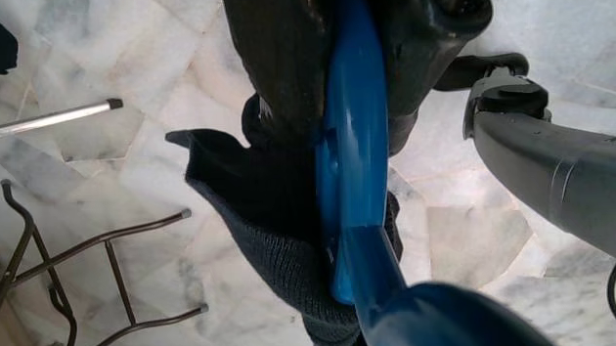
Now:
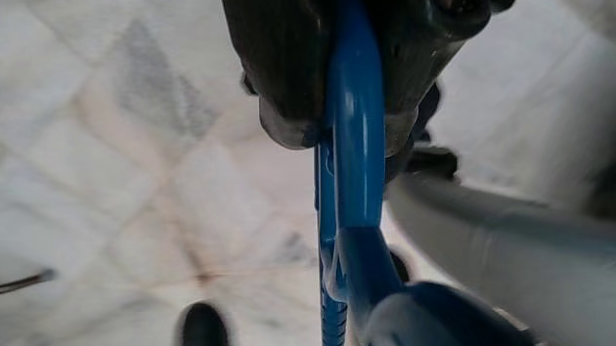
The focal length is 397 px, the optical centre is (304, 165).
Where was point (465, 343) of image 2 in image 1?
on the gripper
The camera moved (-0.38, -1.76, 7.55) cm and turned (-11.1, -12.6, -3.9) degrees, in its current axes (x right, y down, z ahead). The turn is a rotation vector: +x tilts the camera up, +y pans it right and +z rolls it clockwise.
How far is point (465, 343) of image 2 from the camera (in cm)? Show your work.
Same point in image 1: it moves with the camera, so can't triangulate
Estimated depth ≈ 5.6 cm
